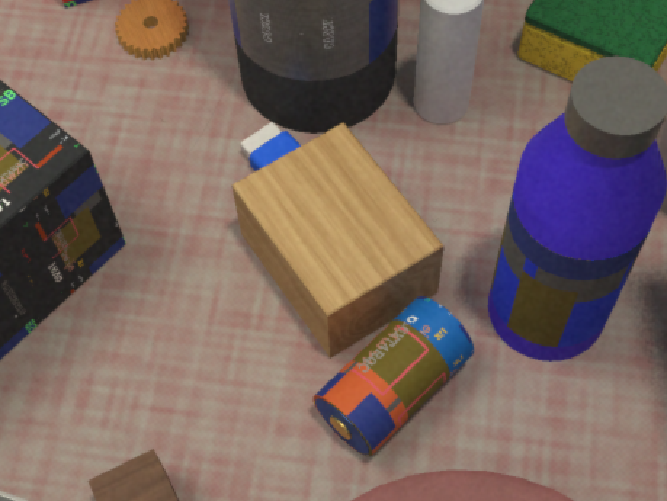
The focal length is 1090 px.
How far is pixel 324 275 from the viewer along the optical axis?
43.5 cm

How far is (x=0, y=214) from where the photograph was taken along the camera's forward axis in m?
0.413

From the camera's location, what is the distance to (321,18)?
0.449 meters

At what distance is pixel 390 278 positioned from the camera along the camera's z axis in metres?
0.434

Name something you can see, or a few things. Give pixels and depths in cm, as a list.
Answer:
- block (337, 238): 44.3 cm
- cylinder (448, 42): 46.8 cm

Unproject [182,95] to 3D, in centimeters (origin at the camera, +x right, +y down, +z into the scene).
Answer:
(-7.3, -7.5, 53.3)

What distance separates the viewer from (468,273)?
482 millimetres

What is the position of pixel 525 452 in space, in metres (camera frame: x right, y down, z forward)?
(0.078, 0.082, 0.442)

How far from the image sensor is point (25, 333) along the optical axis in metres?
0.470

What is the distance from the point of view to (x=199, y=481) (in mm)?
439

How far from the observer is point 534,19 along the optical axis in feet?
1.671
